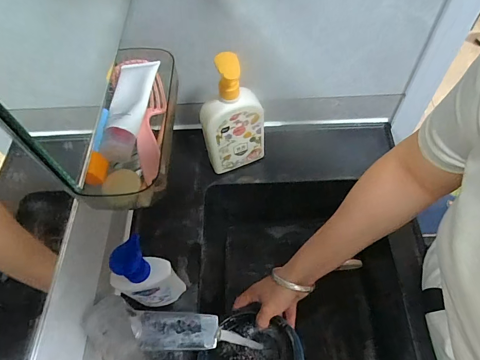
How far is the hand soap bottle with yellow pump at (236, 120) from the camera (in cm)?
55.1
